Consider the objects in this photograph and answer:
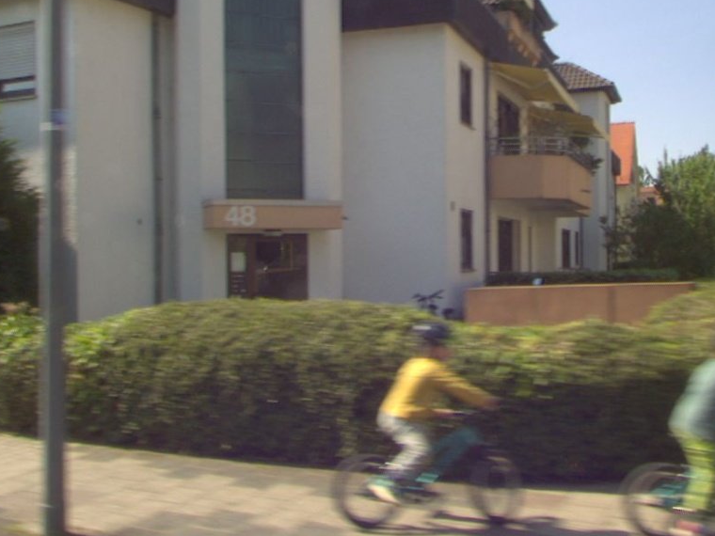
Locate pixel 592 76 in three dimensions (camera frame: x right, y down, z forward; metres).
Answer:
(9.02, -7.06, 35.02)

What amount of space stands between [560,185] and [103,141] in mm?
9642

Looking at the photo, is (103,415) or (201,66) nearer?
(103,415)

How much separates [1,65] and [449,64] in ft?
25.7

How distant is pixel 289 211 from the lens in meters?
15.7

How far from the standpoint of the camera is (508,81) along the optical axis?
21761mm

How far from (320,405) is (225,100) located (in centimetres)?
1050

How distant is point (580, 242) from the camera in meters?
34.6

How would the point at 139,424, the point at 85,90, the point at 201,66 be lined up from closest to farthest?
1. the point at 139,424
2. the point at 85,90
3. the point at 201,66

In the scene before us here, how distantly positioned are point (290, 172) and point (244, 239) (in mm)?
1606

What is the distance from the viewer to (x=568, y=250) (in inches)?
1273

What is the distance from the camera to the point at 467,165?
1852 centimetres

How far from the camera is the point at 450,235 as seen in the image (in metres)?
17.2

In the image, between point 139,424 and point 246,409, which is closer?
point 246,409

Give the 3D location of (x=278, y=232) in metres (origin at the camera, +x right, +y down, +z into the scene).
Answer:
(-1.35, -0.59, 15.96)

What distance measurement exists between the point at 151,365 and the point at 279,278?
12.7m

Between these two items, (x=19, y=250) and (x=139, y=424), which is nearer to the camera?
(x=139, y=424)

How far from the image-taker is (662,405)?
5.78 m

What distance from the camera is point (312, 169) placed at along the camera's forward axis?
657 inches

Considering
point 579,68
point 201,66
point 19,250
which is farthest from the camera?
point 579,68

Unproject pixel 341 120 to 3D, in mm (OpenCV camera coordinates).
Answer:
(-276, -2682, 17545)

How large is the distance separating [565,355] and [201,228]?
10.9 metres

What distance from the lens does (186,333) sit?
7.11 meters
